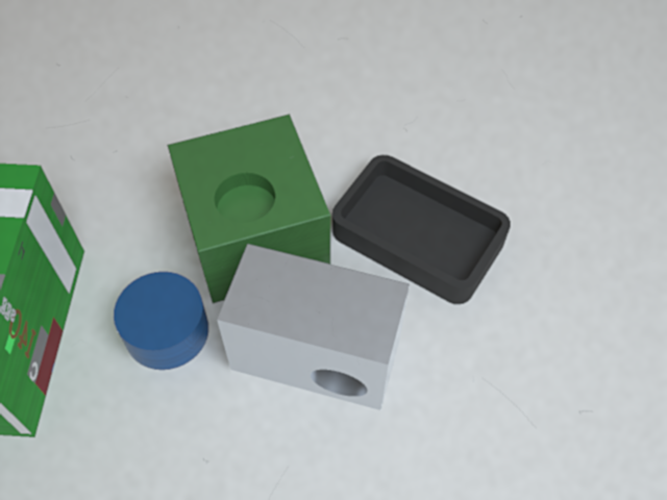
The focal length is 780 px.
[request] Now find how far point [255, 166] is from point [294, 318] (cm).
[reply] 9 centimetres
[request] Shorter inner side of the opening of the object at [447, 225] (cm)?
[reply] 5 centimetres
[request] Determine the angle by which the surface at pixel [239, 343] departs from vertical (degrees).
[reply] 0°
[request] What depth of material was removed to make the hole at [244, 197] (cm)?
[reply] 1 centimetre
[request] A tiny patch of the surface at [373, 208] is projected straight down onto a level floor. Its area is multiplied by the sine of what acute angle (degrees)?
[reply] 90°
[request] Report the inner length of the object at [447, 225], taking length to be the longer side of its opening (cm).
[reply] 8 centimetres
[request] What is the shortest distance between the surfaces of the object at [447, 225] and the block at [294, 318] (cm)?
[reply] 3 centimetres
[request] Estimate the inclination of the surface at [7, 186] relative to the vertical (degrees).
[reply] 90°
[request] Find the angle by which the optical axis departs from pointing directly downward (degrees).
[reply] 32°
